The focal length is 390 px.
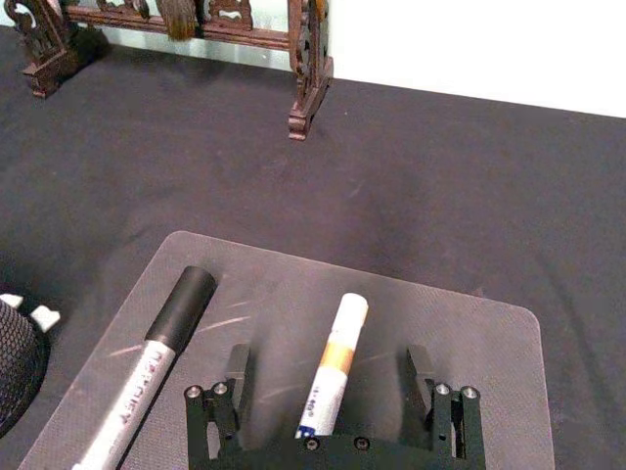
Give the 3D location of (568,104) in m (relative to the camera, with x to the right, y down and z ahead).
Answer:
(0.216, -0.110, 0.319)

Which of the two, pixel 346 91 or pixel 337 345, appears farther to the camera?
pixel 346 91

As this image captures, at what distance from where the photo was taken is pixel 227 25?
305 mm

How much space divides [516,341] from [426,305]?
49 mm

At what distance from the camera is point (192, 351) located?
20.3cm

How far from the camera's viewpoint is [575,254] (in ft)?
0.774

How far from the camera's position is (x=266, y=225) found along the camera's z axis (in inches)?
10.07

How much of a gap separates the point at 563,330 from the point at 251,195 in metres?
0.207

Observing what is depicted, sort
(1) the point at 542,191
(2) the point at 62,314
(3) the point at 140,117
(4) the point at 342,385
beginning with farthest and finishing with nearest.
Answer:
(3) the point at 140,117 > (1) the point at 542,191 > (2) the point at 62,314 > (4) the point at 342,385

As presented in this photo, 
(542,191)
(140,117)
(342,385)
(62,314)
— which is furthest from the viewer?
(140,117)

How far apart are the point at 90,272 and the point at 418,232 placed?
0.207 meters

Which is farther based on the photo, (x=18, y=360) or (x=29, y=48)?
(x=29, y=48)

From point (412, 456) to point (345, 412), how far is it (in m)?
0.075

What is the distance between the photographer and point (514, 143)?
0.300 m

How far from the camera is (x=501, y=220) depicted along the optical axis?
0.253m

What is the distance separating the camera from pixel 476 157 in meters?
0.292

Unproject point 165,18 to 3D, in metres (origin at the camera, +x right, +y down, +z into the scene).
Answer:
(-0.108, -0.162, 0.285)

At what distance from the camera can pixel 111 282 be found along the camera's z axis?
23.1 centimetres

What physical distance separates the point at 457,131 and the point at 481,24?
8.2 cm

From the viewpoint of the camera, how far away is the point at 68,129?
325 mm

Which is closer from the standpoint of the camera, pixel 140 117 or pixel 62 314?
pixel 62 314

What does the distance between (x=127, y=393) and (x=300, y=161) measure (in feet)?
0.629

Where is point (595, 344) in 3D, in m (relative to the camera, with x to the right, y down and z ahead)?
(0.150, 0.057, 0.201)
